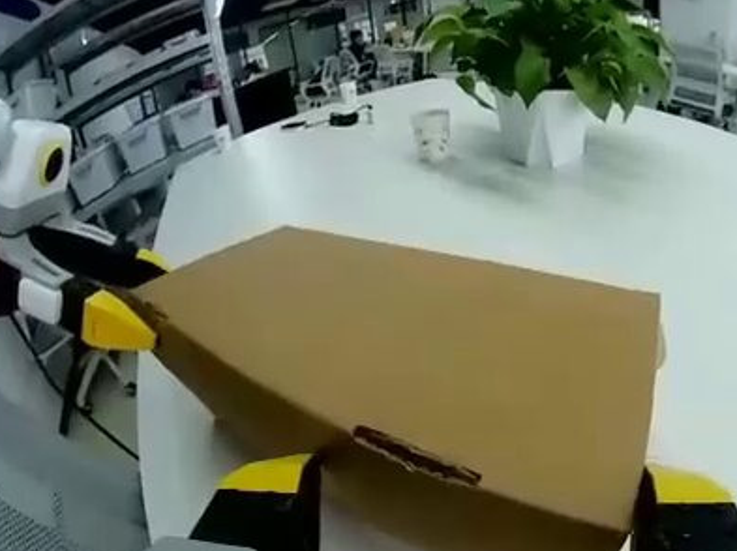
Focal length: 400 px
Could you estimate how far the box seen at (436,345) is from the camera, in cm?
around 13.4 centimeters
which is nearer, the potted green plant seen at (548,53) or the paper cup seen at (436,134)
the potted green plant
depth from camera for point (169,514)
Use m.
around 0.234 meters
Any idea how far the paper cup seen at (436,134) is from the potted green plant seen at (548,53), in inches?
around 9.7 inches
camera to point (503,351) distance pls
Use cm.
around 12.5 centimeters
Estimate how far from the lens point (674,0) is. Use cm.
around 305.9 centimeters
